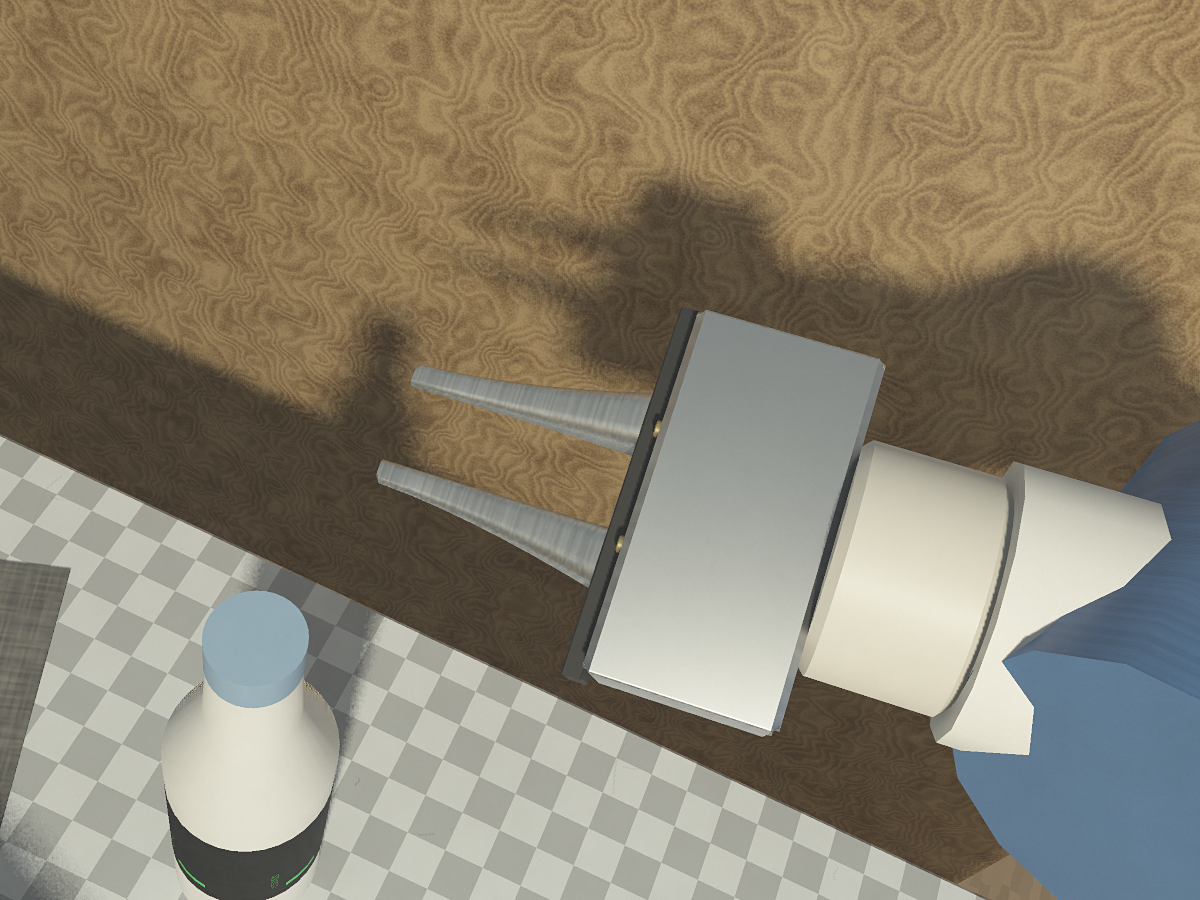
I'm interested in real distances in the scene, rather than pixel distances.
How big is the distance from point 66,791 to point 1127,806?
43.8 centimetres

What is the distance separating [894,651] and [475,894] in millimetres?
313

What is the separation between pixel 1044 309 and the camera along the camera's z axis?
24.37 inches

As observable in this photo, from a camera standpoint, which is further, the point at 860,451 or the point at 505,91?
the point at 505,91

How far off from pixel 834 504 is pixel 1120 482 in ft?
1.30

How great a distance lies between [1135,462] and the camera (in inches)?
26.49

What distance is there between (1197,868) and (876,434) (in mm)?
425

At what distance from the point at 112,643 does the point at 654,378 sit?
1.076 feet

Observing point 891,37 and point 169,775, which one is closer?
point 169,775

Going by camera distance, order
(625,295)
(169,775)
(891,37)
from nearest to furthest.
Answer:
(169,775), (891,37), (625,295)

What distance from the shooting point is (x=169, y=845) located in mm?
563

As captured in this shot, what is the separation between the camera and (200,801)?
433 millimetres

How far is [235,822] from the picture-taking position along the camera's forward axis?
436 millimetres

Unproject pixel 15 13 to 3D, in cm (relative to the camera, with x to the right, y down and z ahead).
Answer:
(-32.3, -24.1, 72.4)

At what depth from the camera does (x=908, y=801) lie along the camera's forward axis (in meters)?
1.04

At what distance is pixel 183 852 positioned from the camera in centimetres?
49.1

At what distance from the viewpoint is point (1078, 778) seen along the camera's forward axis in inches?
13.00

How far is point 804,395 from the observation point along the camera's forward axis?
360 millimetres

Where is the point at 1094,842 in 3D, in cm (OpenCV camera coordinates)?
(12.8, 10.2, 34.0)

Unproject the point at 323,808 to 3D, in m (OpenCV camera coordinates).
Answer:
(-0.100, 0.129, 0.473)

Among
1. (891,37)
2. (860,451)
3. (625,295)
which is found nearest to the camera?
(860,451)

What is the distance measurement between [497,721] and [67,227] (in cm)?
47.2
